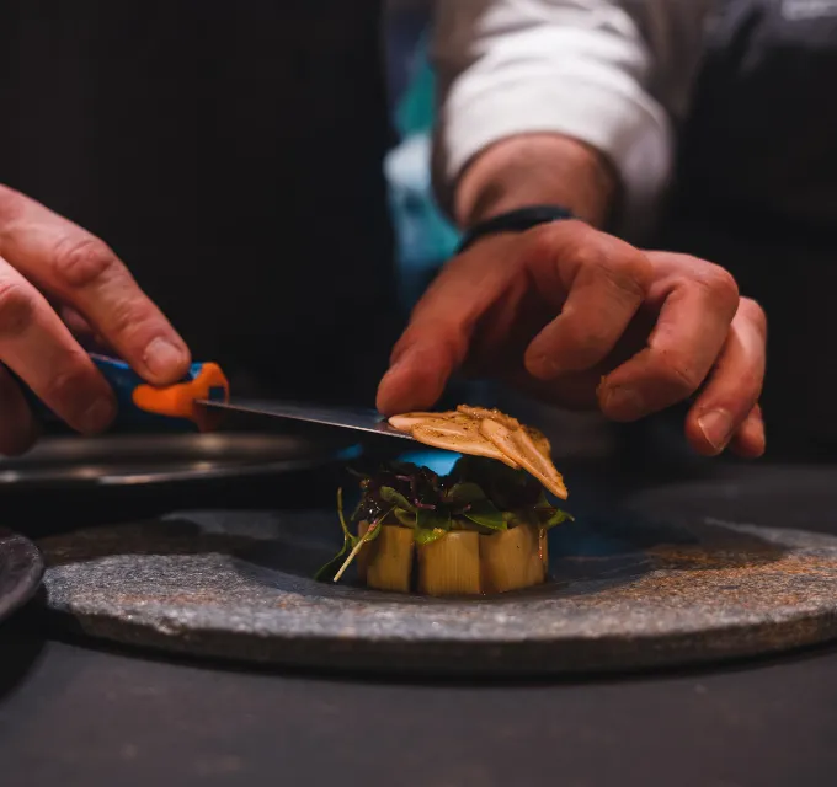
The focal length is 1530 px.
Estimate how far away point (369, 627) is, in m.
0.417
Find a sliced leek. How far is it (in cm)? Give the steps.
Position in the image: (513, 558)
Opposite edges: (483, 582), (545, 535)
Span in the image = √((545 − 483)² + (582 − 535)²) = 78 px
Real span ≈ 2.7 cm
Depth = focal length × real span / span in the image = 1530 × 2.7 / 78 = 53.0 cm
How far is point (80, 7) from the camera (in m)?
0.785
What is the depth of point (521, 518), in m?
0.541
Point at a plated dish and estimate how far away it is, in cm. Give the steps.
Position in the image: (456, 512)
Opposite edges: (318, 576), (554, 467)
Span in the image = √((554 − 318)² + (576 − 467)²) = 260 px
Real span ≈ 9.0 cm
Depth = focal length × real span / span in the image = 1530 × 9.0 / 260 = 53.0 cm
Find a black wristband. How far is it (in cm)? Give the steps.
Position in the image: (513, 223)
Opposite edges: (459, 241), (570, 210)
Span in the image = √((570 − 459)² + (241 − 210)²) = 115 px
Real span ≈ 4.7 cm
Depth = focal length × real span / span in the image = 1530 × 4.7 / 115 = 62.5 cm
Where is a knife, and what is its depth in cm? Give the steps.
Position in the image: (207, 405)
Opposite edges: (22, 386), (410, 434)
Span in the image = √((410 − 22)² + (434 − 386)²) = 391 px
Real span ≈ 14.2 cm
Depth = focal length × real span / span in the image = 1530 × 14.2 / 391 = 55.6 cm
